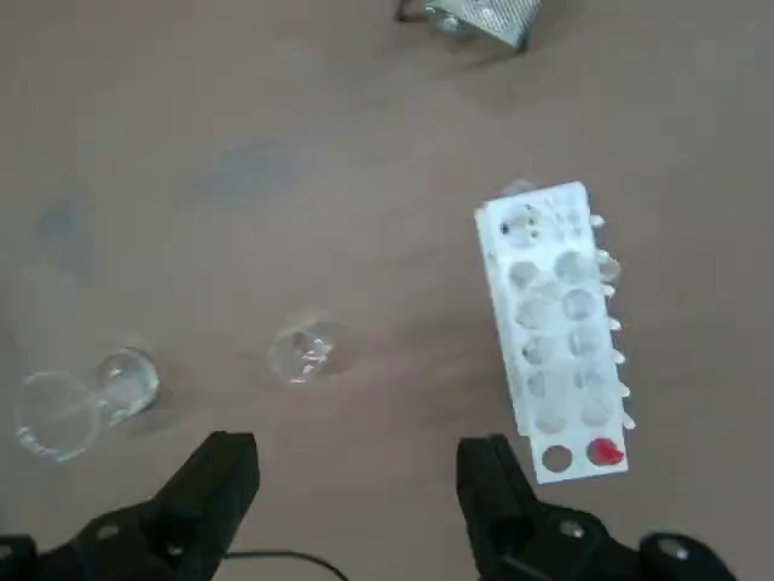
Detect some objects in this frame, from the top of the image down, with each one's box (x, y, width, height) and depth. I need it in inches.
white perforated plastic tray: [475, 183, 159, 300]; 13.4 in
clear plastic cup: [267, 316, 76, 68]; 18.4 in
red plastic piece: [588, 438, 36, 28]; 13.8 in

